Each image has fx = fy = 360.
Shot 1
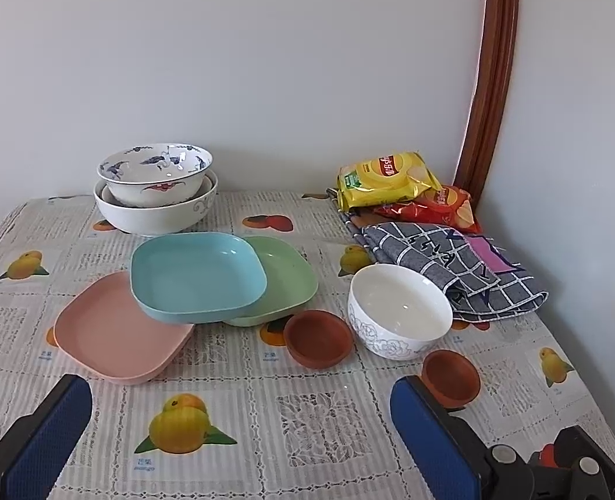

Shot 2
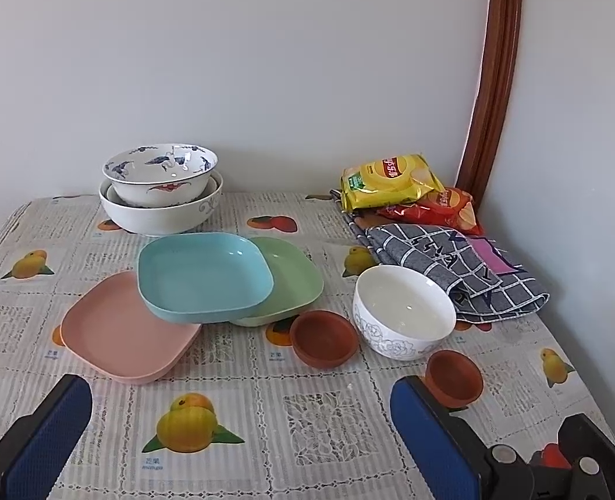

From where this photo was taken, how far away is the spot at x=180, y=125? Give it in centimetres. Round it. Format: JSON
{"result_cm": 59}
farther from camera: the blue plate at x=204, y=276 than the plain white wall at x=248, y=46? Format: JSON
{"result": false}
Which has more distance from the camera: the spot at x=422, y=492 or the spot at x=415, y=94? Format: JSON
{"result": "spot at x=415, y=94"}
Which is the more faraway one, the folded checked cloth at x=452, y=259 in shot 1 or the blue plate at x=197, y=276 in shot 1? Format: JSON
{"result": "folded checked cloth"}
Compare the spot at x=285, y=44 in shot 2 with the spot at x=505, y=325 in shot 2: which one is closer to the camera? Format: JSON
{"result": "spot at x=505, y=325 in shot 2"}
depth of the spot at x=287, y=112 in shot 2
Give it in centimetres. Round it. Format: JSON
{"result_cm": 64}
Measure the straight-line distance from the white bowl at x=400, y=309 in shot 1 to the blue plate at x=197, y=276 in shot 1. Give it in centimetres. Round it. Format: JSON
{"result_cm": 24}
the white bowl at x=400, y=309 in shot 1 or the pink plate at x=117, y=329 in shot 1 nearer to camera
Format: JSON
{"result": "pink plate"}
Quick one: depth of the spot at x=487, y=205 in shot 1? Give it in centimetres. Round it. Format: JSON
{"result_cm": 78}
